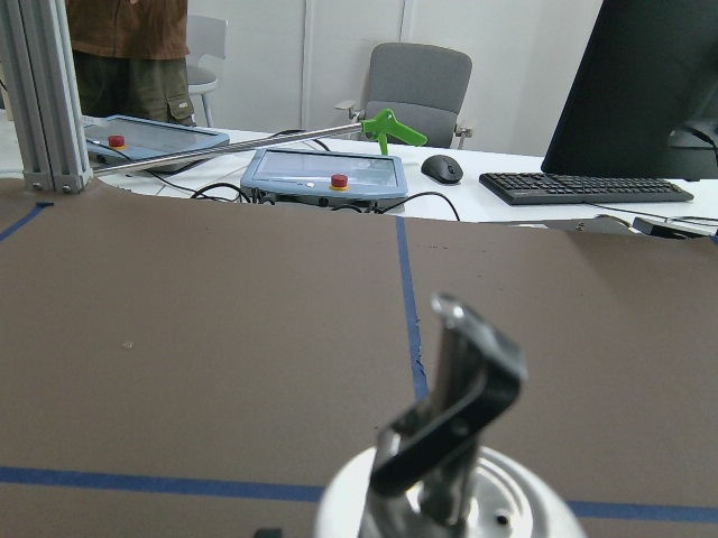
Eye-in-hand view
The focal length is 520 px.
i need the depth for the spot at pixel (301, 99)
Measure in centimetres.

Approximately 242.4 centimetres.

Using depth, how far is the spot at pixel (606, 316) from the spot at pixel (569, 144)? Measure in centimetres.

Approximately 31.4 centimetres.

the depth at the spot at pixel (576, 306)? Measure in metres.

Approximately 0.492 metres.

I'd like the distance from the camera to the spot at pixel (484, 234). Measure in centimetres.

Approximately 61.6 centimetres.

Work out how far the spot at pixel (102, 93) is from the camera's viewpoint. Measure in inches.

Approximately 57.5 inches.

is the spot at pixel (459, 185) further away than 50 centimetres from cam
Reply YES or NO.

YES.

